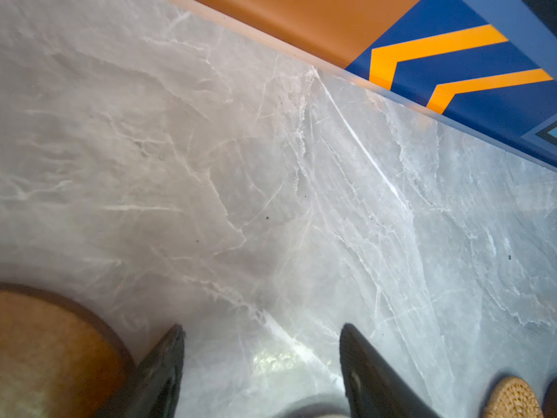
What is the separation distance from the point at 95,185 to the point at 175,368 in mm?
72

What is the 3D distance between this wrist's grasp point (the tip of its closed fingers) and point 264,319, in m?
0.022

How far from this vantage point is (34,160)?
8.0cm

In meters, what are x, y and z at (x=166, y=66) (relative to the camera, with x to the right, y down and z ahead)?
(-0.054, -0.063, 0.107)

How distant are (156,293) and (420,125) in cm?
22.5

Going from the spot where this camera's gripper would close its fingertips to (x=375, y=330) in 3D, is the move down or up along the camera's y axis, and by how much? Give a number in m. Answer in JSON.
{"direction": "down", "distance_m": 0.021}

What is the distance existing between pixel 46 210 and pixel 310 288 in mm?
121

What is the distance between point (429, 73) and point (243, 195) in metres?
0.198

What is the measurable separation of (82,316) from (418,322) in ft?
0.645

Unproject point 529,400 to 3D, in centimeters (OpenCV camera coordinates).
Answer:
(21.8, 15.6, 22.3)

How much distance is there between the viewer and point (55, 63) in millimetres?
86

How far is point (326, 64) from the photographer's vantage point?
0.183 metres

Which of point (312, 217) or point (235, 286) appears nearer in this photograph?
point (235, 286)

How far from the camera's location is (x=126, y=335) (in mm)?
88

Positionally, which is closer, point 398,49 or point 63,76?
point 63,76

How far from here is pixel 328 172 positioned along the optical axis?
0.487 ft

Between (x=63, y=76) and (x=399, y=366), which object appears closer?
(x=63, y=76)

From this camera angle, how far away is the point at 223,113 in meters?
0.118

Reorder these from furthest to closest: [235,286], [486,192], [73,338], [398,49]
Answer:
1. [486,192]
2. [398,49]
3. [235,286]
4. [73,338]

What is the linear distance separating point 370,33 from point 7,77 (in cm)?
19.8

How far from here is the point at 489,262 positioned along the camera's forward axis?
23.1 centimetres

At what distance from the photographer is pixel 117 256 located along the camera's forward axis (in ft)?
0.292

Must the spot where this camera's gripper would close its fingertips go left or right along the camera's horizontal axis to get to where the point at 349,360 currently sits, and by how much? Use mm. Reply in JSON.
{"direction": "right", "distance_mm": 33}

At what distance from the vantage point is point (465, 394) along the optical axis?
189 millimetres

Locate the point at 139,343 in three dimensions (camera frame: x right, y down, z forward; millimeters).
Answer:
(-55, 50, 89)

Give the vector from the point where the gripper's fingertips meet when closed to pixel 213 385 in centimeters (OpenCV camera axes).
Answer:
(-2.1, 2.3, 0.7)

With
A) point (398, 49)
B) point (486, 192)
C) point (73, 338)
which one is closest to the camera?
point (73, 338)
